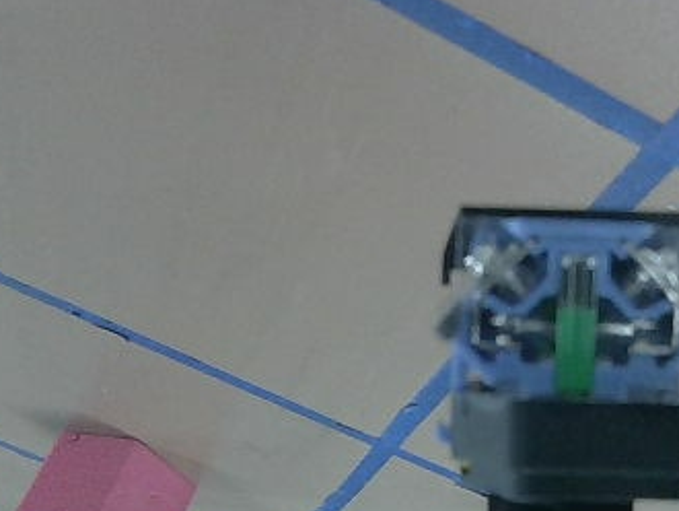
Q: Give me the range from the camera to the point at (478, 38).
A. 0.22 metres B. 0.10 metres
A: A.
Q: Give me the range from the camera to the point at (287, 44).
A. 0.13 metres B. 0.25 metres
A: B.
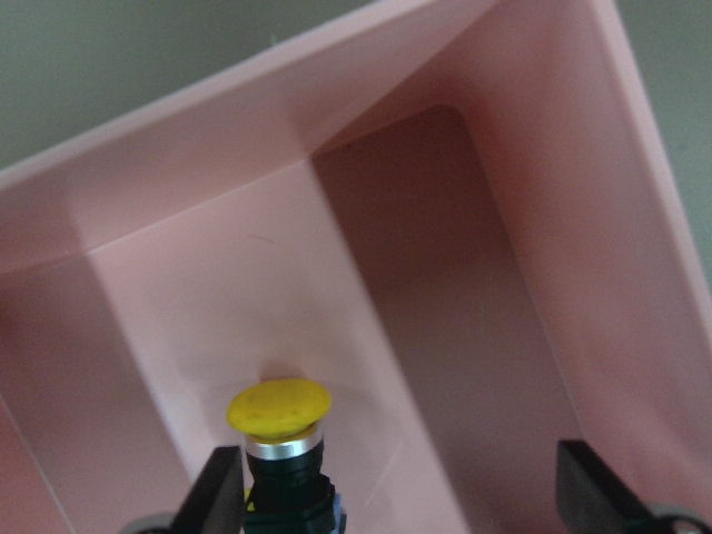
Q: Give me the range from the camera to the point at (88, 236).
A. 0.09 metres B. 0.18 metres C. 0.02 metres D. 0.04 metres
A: B.
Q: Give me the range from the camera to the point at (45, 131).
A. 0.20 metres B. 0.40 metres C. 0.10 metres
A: A.
